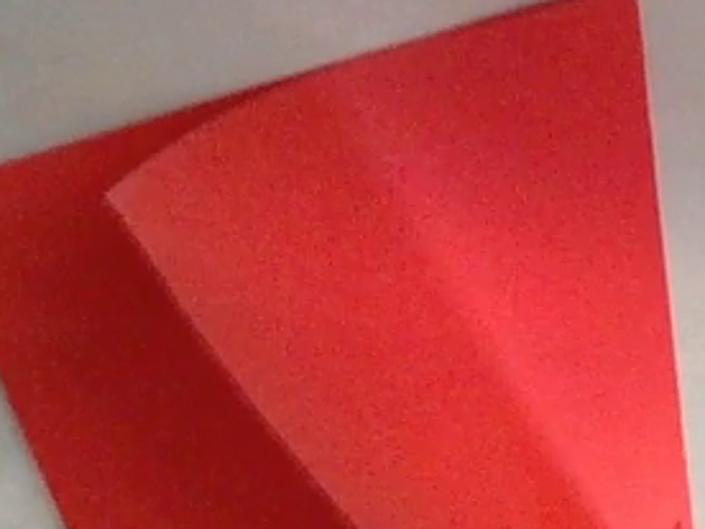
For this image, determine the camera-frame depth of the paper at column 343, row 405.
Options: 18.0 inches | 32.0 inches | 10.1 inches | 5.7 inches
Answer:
5.7 inches
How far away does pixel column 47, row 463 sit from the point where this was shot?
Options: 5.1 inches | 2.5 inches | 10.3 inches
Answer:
5.1 inches
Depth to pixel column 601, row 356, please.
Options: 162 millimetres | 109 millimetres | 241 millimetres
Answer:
162 millimetres
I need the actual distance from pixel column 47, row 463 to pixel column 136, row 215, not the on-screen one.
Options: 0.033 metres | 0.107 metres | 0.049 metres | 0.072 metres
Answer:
0.033 metres
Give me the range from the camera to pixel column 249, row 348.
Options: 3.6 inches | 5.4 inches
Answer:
5.4 inches
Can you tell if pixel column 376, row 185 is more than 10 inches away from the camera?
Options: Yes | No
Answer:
No
